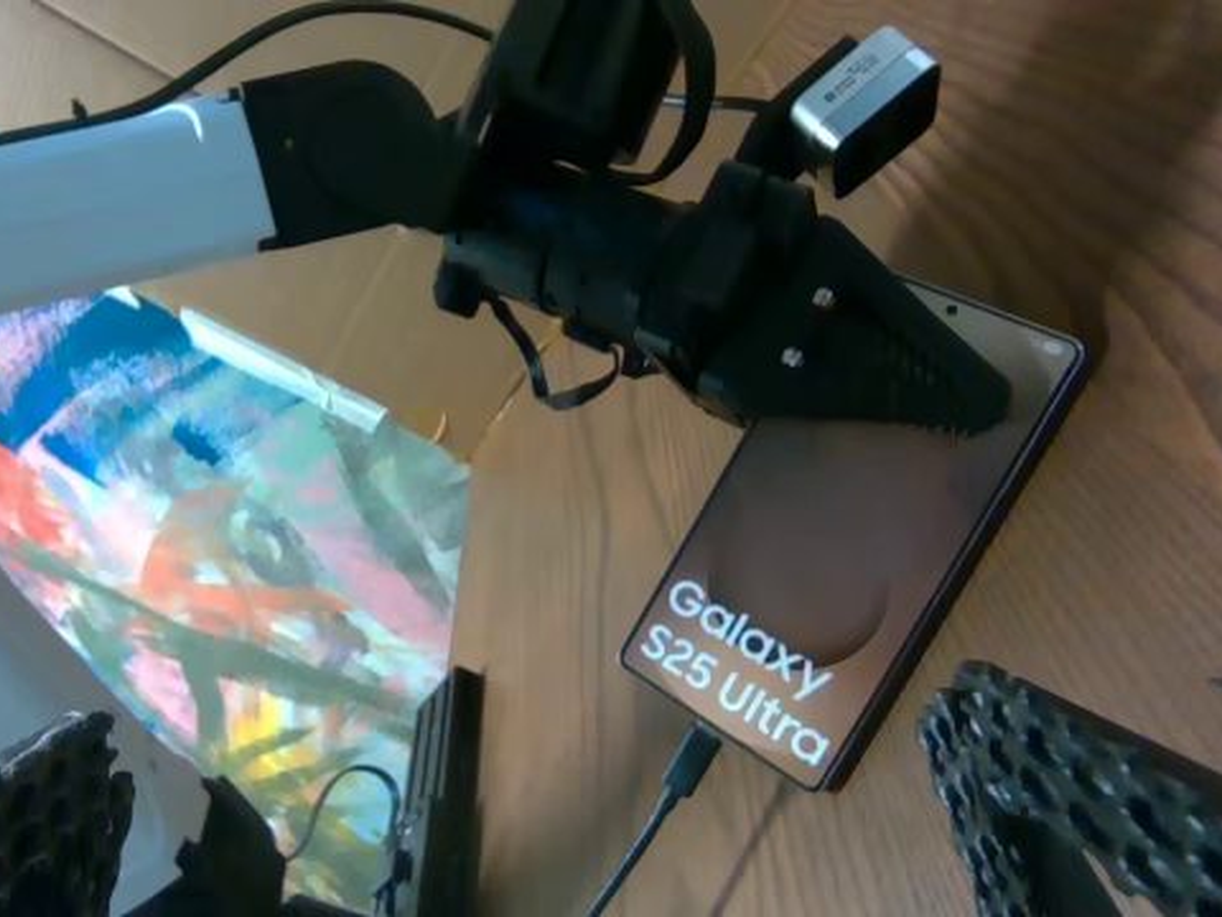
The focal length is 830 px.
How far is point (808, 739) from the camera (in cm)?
25.8
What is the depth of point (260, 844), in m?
0.416
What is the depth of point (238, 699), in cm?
122.0
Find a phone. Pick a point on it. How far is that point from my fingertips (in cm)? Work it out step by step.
Where the fingertips would meet: at (489, 758), depth ≈ 9.5 cm
Phone: at (851, 510), depth ≈ 25.8 cm
Forward = object depth - fingertip depth = 25.8 - 9.5 = 16.3 cm
Right of the fingertips ≈ 11.3 cm
Down from the fingertips ≈ -1.7 cm
Straight-line distance = sqrt(forward^2 + right^2 + down^2) = sqrt(16.3^2 + 11.3^2 + (-1.7)^2) = 19.9 cm
